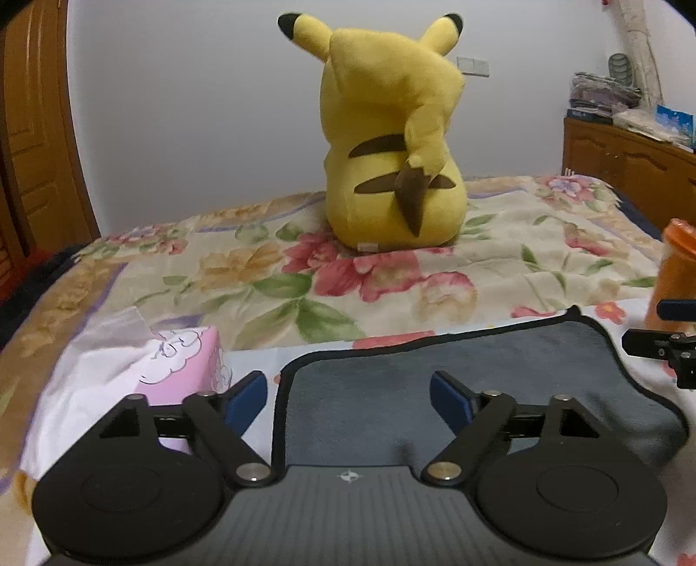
Q: Estimate depth: the pink tissue box seen at 173,365. Give it in inches. A rough figure will do. Digits only.
A: 8
Q: From the camera, how far is the bed seen at 304,270 in inches? A rough figure will do. Digits only.
A: 18
Q: Is the big yellow plush toy seen at 386,139 or is the spot at 461,440 the farther one from the camera?
A: big yellow plush toy seen at 386,139
